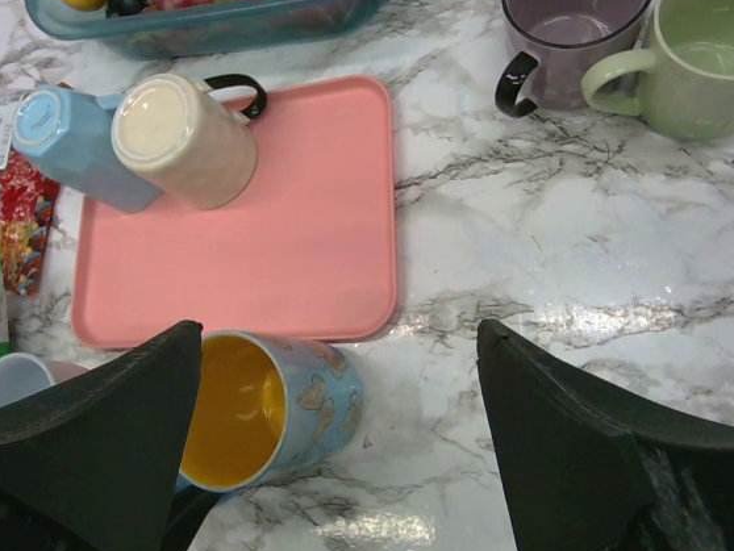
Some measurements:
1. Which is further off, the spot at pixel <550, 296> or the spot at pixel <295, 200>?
spot at pixel <295, 200>
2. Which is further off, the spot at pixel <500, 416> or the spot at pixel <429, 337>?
spot at pixel <429, 337>
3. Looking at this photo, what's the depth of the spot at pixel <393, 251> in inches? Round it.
15
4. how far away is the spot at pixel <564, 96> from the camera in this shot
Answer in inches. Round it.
14
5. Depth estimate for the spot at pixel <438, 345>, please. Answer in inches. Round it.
15
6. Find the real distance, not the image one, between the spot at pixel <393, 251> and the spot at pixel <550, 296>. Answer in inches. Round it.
5
